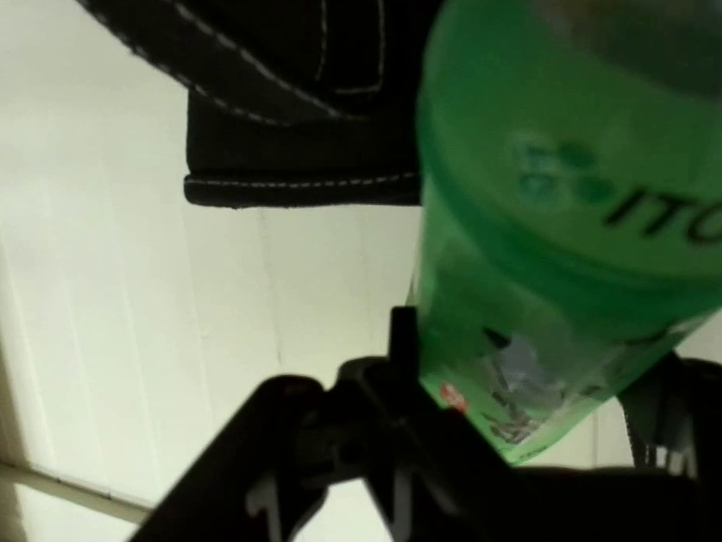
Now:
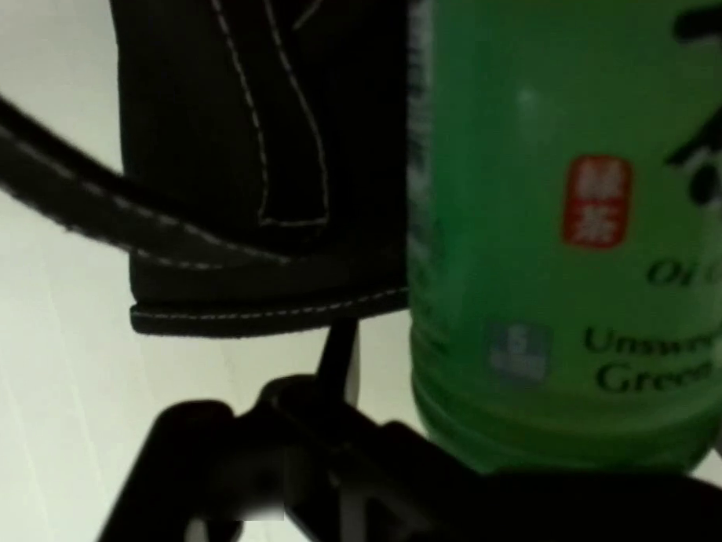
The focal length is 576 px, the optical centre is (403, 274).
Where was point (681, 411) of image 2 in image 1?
moved
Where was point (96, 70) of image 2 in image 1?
out of view
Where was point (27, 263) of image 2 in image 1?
[86, 153]
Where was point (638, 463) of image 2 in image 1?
moved
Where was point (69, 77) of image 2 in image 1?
out of view
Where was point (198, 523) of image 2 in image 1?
on the gripper
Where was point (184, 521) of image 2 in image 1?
on the gripper
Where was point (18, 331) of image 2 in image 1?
[73, 219]
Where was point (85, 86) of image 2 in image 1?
out of view
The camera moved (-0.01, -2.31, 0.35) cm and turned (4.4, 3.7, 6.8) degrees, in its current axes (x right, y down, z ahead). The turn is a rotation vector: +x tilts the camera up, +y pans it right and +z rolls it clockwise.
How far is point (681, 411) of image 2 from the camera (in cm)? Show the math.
Match in image 1: it moved, so can't triangulate
Depth by eye: about 9.6 cm
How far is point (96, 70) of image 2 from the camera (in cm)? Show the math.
Match in image 1: out of view, so can't triangulate
Depth by eye: about 42.0 cm
